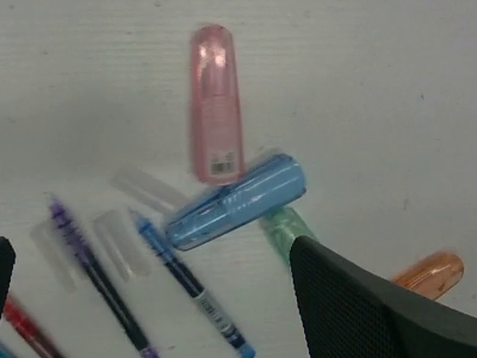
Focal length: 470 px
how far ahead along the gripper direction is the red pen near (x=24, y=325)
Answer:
44 mm
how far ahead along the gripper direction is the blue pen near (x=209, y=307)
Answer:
56 mm
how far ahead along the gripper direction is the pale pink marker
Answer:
114 mm
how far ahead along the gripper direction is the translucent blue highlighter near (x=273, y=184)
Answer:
98 mm
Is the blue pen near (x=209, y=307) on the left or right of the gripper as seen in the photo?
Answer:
Right
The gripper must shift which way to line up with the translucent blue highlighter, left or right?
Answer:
Right
